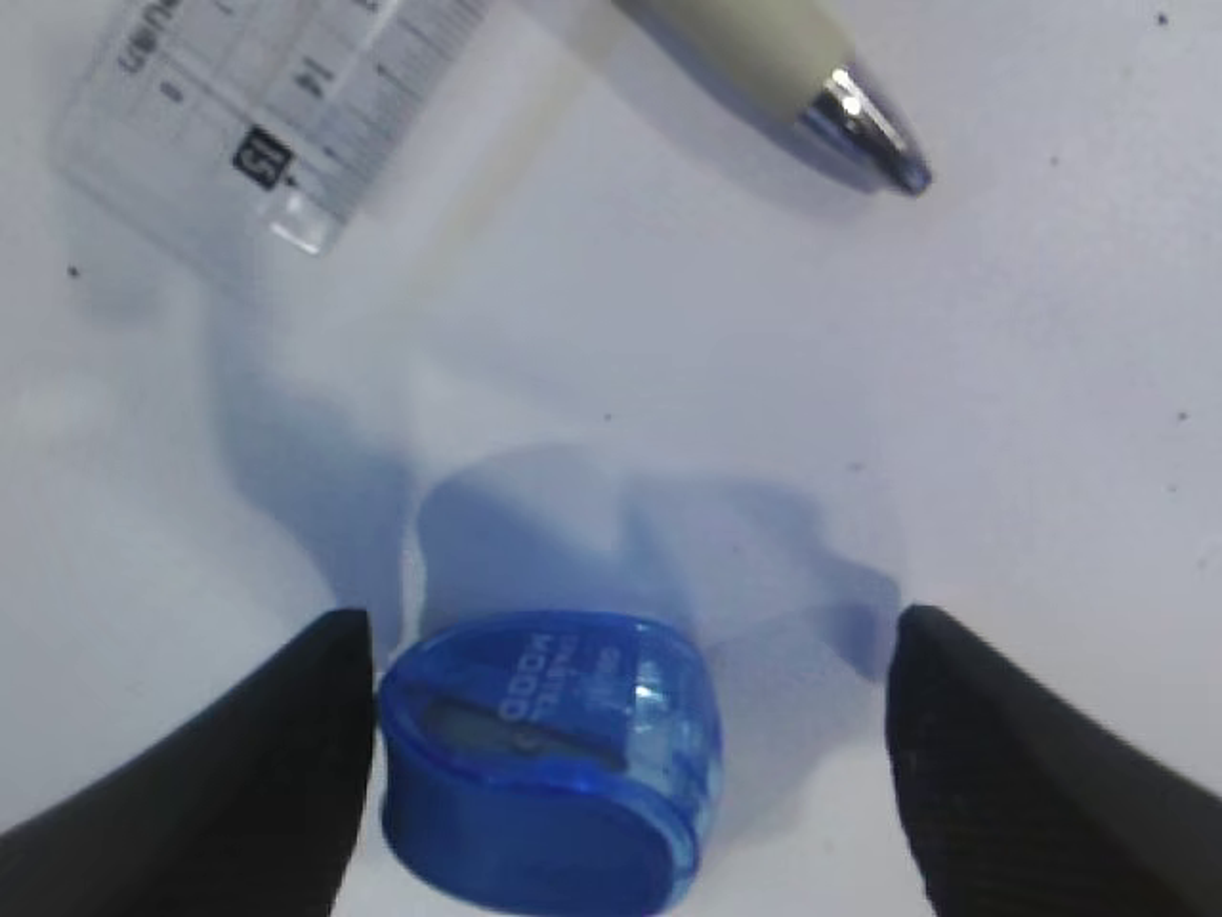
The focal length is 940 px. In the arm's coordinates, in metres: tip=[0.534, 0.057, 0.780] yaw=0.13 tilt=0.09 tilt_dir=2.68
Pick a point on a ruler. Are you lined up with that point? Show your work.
Ruler: at (222, 113)
Going straight down, the gripper lands at: (630, 675)
Gap right in the image: about -0.047 m
Gap up in the image: about 0.068 m
Image right, in the arm's axes = (cos(yaw), sin(yaw)) = (cos(0.13), sin(0.13)) = (0.992, 0.130)
Image up, in the arm's axes = (-sin(yaw), cos(yaw)) = (-0.130, 0.992)
Move = gap right * image right + gap up * image up = -0.047 * (0.992, 0.130) + 0.068 * (-0.130, 0.992) = (-0.055, 0.061) m
Target = tip + move = (0.534, 0.057) + (-0.055, 0.061) = (0.479, 0.118) m
Length of the move = sqrt((-0.055)^2 + 0.061^2) = 0.082 m
Lined up (within 0.02 m)? 0.082 >= 0.02, so no
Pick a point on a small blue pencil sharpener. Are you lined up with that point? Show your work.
Small blue pencil sharpener: at (554, 736)
Going straight down, the gripper lands at: (630, 675)
Gap right in the image: about -0.007 m
Gap up in the image: about 0.007 m (measured parallel to the ground, though from here the point appears below the landing spot)
Image right, in the arm's axes = (cos(yaw), sin(yaw)) = (cos(0.13), sin(0.13)) = (0.992, 0.130)
Image up, in the arm's axes = (-sin(yaw), cos(yaw)) = (-0.130, 0.992)
Move = gap right * image right + gap up * image up = -0.007 * (0.992, 0.130) + 0.007 * (-0.130, 0.992) = (-0.008, 0.006) m
Target = tip + move = (0.534, 0.057) + (-0.008, 0.006) = (0.526, 0.063) m
Length of the move = sqrt((-0.008)^2 + 0.006^2) = 0.010 m
Lined up (within 0.02 m)? 0.010 < 0.02, so yes
